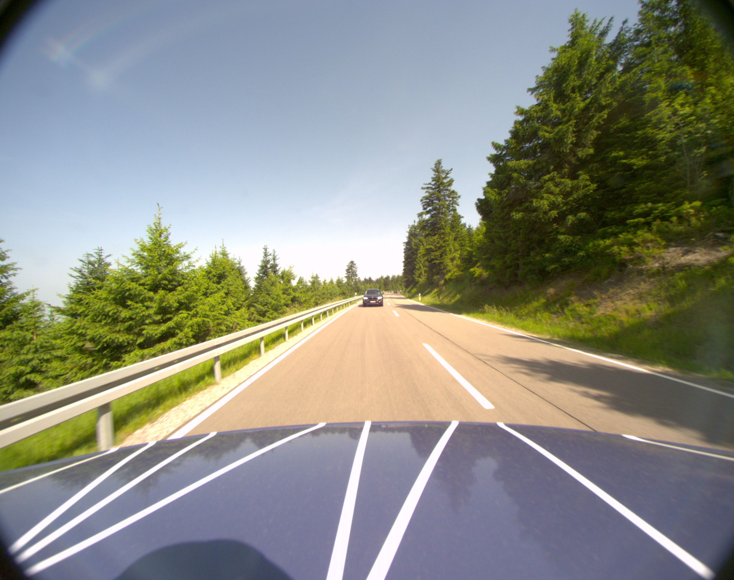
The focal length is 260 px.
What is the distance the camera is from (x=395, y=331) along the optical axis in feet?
33.8

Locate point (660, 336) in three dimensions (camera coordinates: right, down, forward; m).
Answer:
(7.96, 1.19, 7.02)

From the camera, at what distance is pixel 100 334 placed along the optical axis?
9035 mm

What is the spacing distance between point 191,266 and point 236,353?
331 inches

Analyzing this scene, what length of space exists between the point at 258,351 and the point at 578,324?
444 inches

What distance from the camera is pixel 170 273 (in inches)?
411

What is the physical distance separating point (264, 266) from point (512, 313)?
97.4 ft

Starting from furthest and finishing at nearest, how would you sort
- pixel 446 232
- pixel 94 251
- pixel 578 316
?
pixel 446 232 → pixel 94 251 → pixel 578 316

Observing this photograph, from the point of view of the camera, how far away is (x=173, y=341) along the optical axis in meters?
10.6

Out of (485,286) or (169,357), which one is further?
(485,286)

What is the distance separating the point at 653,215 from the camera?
35.6 ft

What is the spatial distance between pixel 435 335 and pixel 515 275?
10924mm

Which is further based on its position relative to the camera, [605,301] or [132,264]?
[132,264]

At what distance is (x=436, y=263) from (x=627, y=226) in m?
30.4

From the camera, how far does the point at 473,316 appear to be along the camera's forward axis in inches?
622

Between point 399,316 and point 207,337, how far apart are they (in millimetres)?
9967

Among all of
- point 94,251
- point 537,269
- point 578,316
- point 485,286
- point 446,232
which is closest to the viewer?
point 578,316

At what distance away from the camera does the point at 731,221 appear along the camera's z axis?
8.49 m

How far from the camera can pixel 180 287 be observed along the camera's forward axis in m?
11.5

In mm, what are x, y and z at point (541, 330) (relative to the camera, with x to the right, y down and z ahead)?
(6491, 1403, 9664)

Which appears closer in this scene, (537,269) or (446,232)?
(537,269)

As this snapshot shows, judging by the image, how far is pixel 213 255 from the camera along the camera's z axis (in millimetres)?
23474

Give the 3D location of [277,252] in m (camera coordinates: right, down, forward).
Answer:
(-12.58, -5.53, 35.49)
